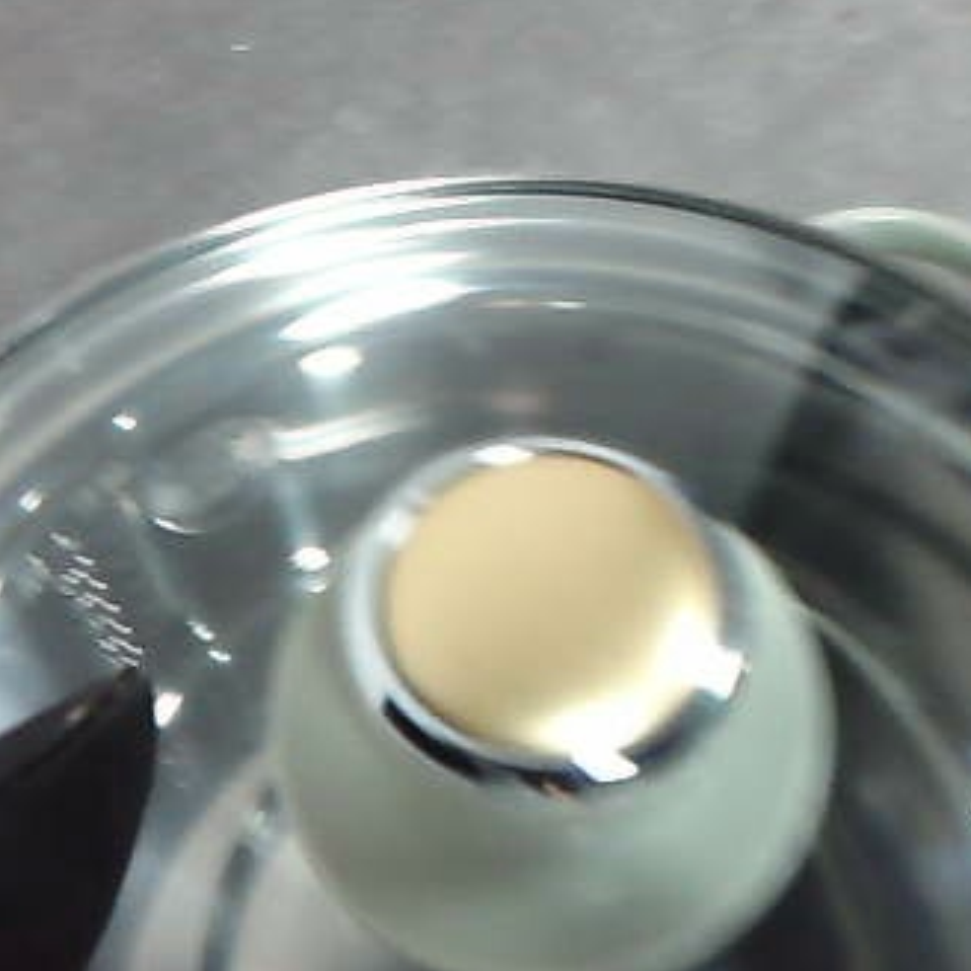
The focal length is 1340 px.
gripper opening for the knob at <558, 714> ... 6.7cm.
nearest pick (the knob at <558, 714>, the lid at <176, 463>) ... The knob.
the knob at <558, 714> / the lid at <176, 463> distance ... 11.9cm.
